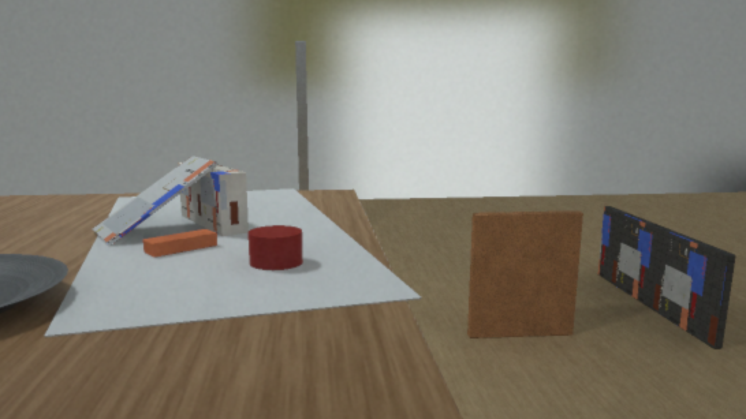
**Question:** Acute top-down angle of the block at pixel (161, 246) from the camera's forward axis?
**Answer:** approximately 48 deg

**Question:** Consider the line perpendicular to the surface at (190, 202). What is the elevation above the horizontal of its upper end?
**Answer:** approximately 0 deg

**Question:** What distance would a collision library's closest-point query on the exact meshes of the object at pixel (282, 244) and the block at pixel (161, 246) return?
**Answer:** approximately 6.7 centimeters

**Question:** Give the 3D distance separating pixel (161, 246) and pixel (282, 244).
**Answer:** approximately 13.1 centimeters

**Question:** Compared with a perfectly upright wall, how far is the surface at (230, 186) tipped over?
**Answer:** approximately 0 deg

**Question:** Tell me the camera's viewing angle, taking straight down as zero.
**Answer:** approximately 79 deg

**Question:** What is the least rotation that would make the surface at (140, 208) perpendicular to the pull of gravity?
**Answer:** approximately 31 deg

